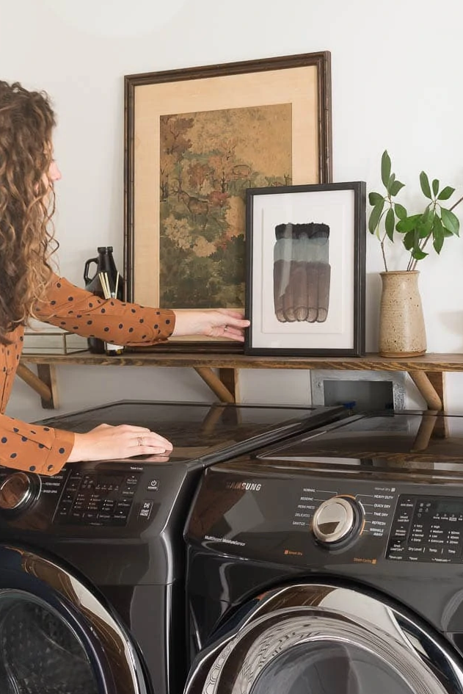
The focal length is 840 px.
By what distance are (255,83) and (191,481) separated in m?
1.16

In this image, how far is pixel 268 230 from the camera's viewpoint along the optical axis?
2.14 m

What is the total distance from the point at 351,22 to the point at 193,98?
46 centimetres

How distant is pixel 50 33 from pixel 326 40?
861mm

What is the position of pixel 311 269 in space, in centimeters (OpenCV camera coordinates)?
(20, -19, 208)

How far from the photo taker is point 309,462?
1.48 m

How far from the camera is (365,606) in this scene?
126 cm

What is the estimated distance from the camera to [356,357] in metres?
2.00

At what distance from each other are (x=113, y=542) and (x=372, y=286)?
39.2 inches

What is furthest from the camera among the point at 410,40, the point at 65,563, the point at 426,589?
the point at 410,40

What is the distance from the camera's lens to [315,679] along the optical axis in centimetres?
142

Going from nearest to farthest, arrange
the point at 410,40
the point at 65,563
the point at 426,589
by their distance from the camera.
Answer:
the point at 426,589 < the point at 65,563 < the point at 410,40

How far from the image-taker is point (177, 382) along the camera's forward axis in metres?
2.42

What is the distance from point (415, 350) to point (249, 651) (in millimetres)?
861

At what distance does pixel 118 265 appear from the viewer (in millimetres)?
2419

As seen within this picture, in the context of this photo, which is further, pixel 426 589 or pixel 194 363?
pixel 194 363

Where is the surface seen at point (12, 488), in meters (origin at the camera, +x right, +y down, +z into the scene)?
(-0.43, 0.28, 1.64)

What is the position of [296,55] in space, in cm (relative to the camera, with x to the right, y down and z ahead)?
(17, -75, 216)

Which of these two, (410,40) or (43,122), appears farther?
(410,40)

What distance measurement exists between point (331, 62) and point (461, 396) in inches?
35.4

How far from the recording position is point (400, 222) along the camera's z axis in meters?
1.99

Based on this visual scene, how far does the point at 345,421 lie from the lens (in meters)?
1.98

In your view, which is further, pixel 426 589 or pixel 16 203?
pixel 16 203
